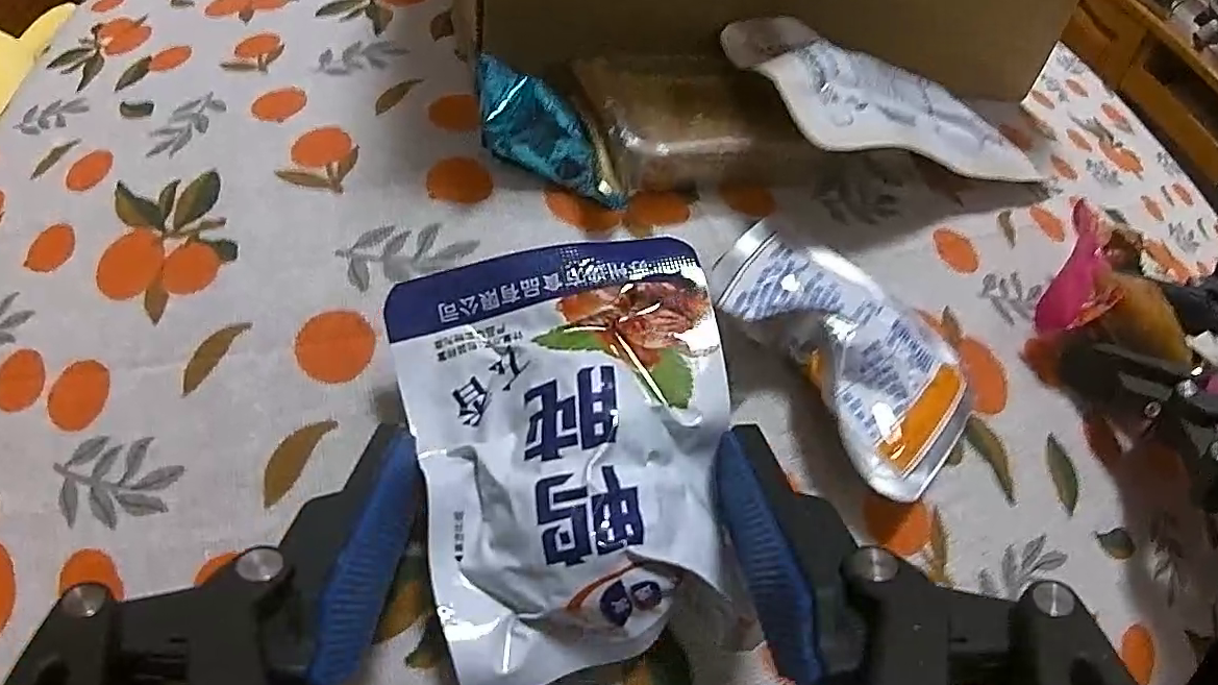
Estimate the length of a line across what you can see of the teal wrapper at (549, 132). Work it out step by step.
Real size ≈ 2.4 cm
Edges: (531, 174), (565, 99)
Size in pixels = sqrt((565 - 531)^2 + (174 - 99)^2) = 82 px
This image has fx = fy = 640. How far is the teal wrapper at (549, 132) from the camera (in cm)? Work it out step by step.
Depth = focal length * real size / size in pixels = 640 * 2.4 / 82 = 18.7 cm
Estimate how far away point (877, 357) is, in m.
0.14
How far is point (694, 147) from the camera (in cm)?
18.5
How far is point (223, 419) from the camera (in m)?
0.13
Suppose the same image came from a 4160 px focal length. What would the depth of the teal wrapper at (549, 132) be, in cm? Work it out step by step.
Depth = focal length * real size / size in pixels = 4160 * 2.4 / 82 = 121.8 cm
